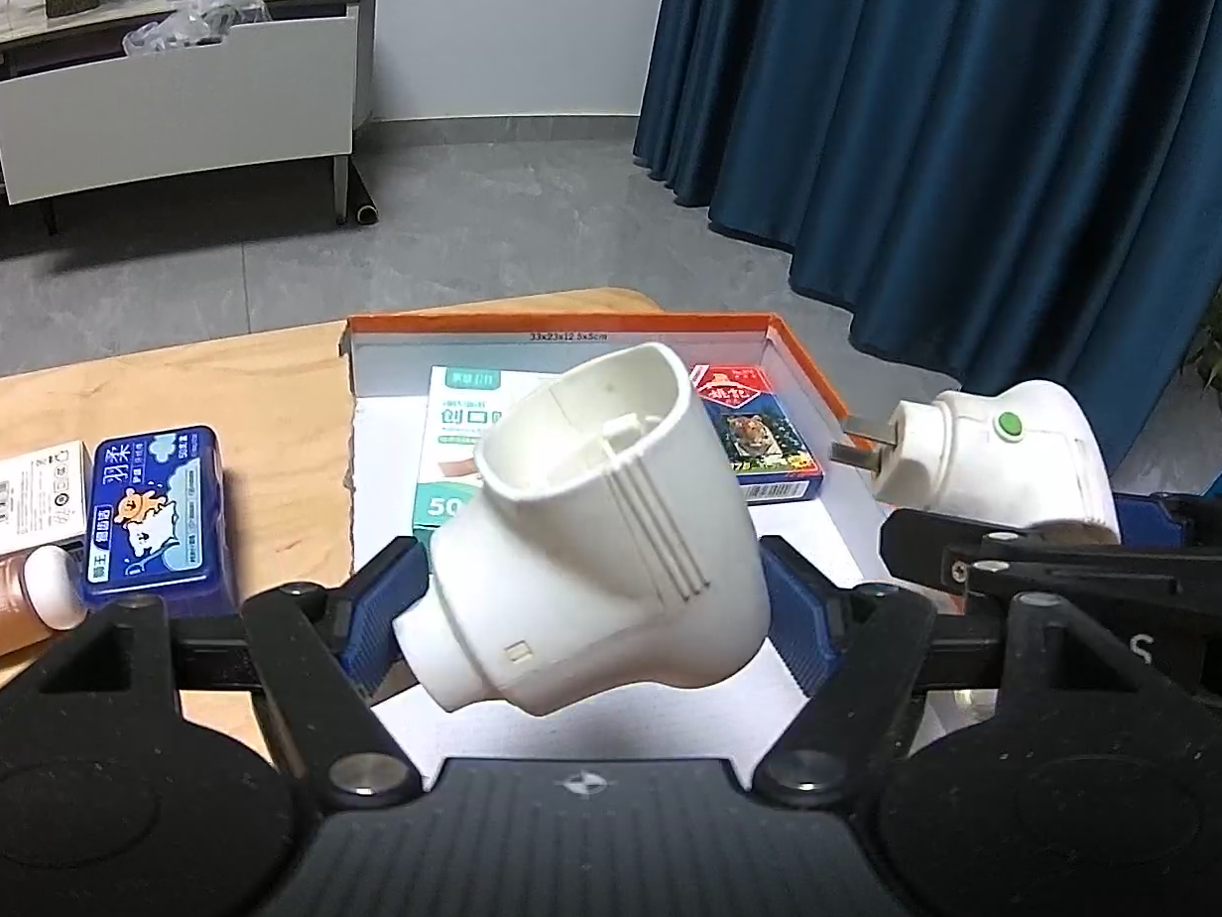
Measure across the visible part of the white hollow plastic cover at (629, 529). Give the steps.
True size ≈ 5.8 cm
Endpoints: (421, 599), (742, 492)
Size in pixels = √((742 − 421)² + (599 − 492)²) = 338 px
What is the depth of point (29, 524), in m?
0.237
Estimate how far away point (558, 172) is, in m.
1.658
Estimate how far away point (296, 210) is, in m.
1.340
